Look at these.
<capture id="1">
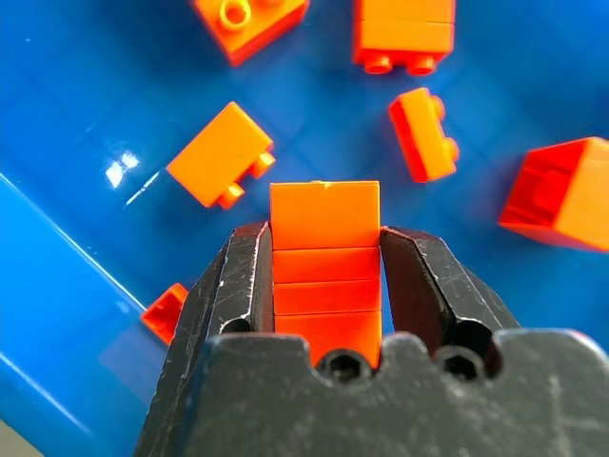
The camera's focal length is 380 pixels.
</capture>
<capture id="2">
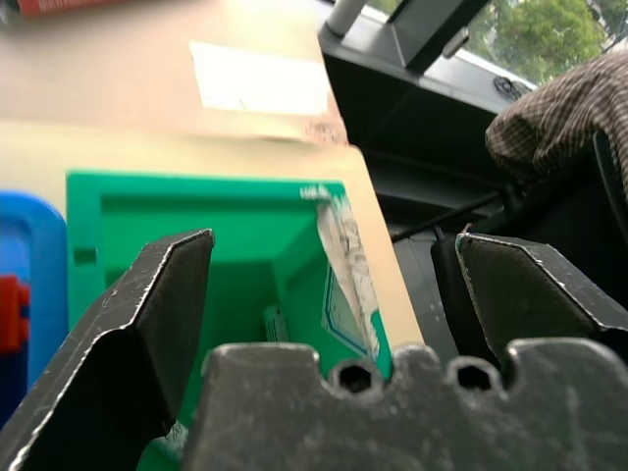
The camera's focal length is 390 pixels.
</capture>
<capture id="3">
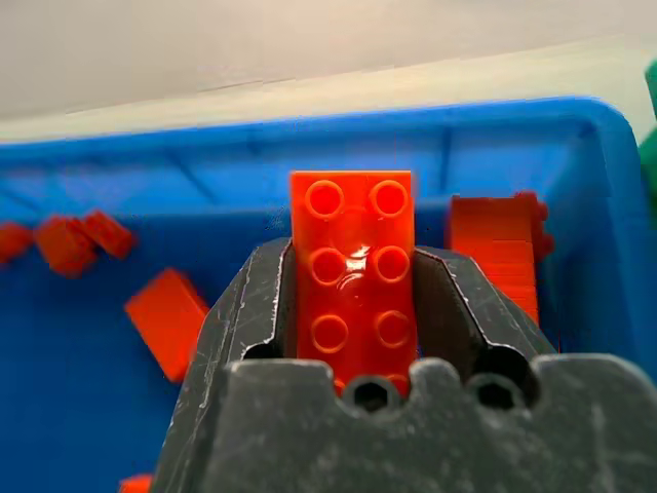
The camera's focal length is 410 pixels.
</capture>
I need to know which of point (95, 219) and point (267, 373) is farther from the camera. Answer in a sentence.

As for point (95, 219) and point (267, 373), the farther away is point (95, 219).

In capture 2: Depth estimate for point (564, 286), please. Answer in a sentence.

Point (564, 286) appears at a camera distance of 6.7 cm.

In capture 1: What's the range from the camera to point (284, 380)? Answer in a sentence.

In camera coordinates, point (284, 380) has a depth of 4.7 cm.

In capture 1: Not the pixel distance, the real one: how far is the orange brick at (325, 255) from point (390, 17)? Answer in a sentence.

In the real scene, the orange brick at (325, 255) and point (390, 17) are separated by 7.9 cm, point to point.

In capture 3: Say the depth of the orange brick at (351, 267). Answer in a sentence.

Relative to the camera, the orange brick at (351, 267) sits at a depth of 9.4 cm.

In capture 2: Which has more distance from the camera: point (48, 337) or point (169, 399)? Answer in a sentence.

Ranking point (169, 399) and point (48, 337) by depth, the farther comes out as point (48, 337).

